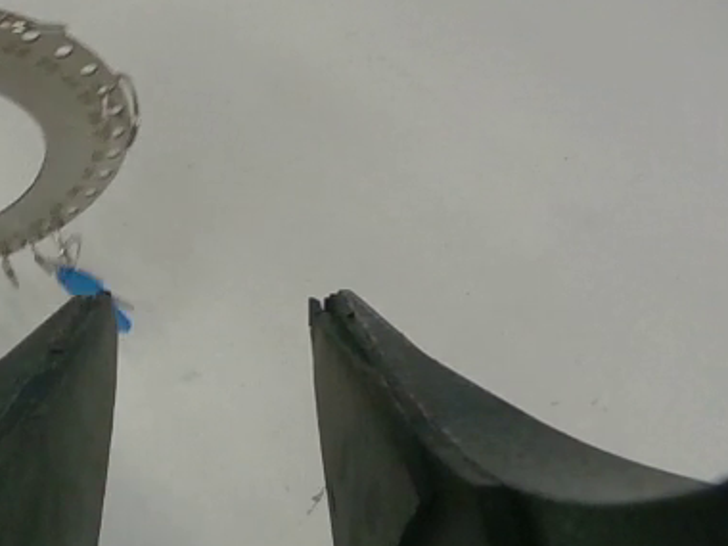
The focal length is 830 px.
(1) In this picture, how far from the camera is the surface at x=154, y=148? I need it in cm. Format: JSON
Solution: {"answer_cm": 44.1}
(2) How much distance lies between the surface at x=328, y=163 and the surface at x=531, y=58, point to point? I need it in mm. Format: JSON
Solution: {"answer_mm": 153}
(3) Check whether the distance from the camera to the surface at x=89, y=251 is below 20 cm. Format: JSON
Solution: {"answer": false}
